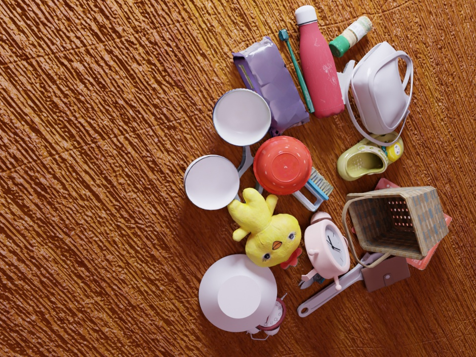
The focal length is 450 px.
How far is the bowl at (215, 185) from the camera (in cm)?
94.4
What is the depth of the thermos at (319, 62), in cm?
99.8
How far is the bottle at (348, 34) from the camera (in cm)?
104.0
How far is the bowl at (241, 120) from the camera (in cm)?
94.2
